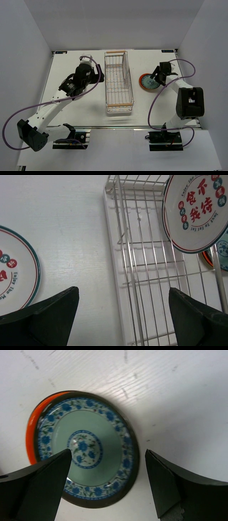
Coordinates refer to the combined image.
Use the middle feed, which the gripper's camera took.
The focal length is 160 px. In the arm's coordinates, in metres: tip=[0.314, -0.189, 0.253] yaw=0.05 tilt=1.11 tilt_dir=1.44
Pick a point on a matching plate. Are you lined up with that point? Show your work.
Matching plate: at (15, 271)
Where the gripper would land, going straight down: (92, 298)
Error right in the picture ≈ -0.156 m
Error up in the picture ≈ 0.053 m
Picture right, in the arm's axes = (cos(yaw), sin(yaw)) = (cos(0.05), sin(0.05)) = (0.999, 0.050)
Picture up, in the arm's axes = (-sin(yaw), cos(yaw)) = (-0.050, 0.999)
Move = error right × picture right + error up × picture up = -0.156 × (0.999, 0.050) + 0.053 × (-0.050, 0.999) = (-0.158, 0.045) m
Goal = tip + move = (0.314, -0.189) + (-0.158, 0.045) = (0.156, -0.144) m
Distance to move = √((-0.158)² + 0.045²) = 0.164 m
Lined up (within 0.02 m)? 0.164 ≥ 0.02, so no
